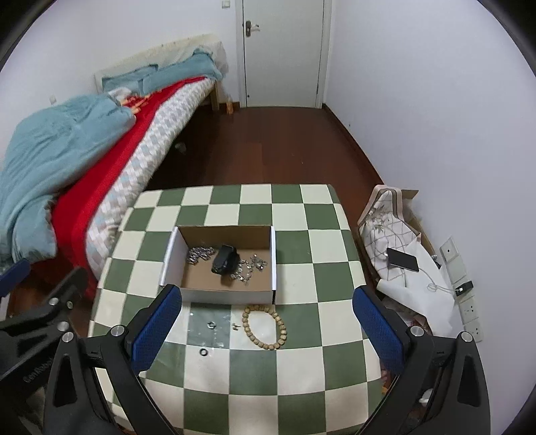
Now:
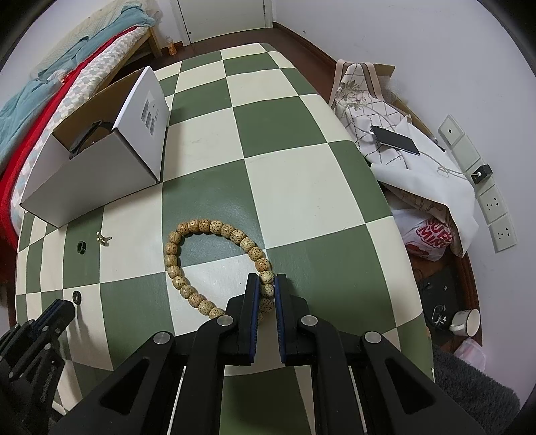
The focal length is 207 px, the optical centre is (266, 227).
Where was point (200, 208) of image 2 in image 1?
[296, 324]
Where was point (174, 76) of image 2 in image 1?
[267, 205]
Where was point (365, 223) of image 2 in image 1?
[362, 340]
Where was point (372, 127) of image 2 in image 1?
[387, 249]
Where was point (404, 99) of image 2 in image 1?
[419, 216]
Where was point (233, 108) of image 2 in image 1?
[313, 264]
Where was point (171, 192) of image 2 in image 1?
[279, 311]
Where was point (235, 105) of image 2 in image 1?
[314, 262]
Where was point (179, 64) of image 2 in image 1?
[269, 189]
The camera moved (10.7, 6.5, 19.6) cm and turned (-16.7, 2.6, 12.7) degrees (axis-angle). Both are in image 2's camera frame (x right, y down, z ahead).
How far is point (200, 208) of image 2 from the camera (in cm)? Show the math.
In image 1: (296, 324)
Lens distortion: too large to triangulate
Estimated depth ≈ 15.1 cm
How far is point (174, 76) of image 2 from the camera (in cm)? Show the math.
In image 1: (267, 205)
Lens distortion: too large to triangulate
Estimated depth ≈ 24.5 cm
